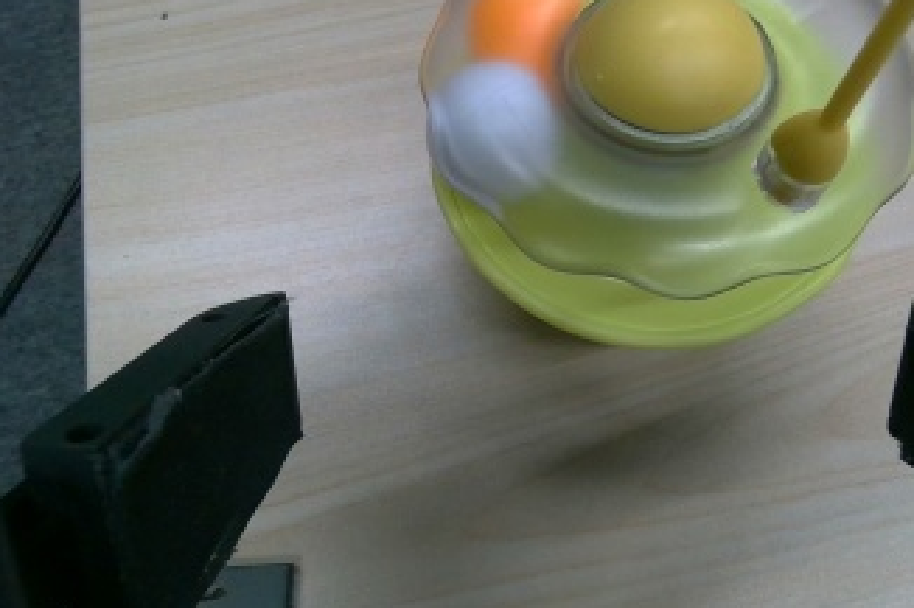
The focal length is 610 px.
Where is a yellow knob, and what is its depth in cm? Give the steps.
Pixel: (671, 51)
Edges: (602, 105), (738, 6)
Size in pixels = sqrt((738 - 602)^2 + (105 - 6)^2) = 168 px
True size: about 2.8 cm
Depth = focal length * true size / size in pixels = 610 * 2.8 / 168 = 10.2 cm
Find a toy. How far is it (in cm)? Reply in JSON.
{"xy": [674, 144], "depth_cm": 9.5}
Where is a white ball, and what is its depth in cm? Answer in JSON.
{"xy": [497, 121], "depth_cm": 10.0}
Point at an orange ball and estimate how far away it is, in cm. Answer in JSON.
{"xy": [525, 9], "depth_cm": 10.7}
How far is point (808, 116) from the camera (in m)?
0.079
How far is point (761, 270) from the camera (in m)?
0.091
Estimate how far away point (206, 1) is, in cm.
17.2
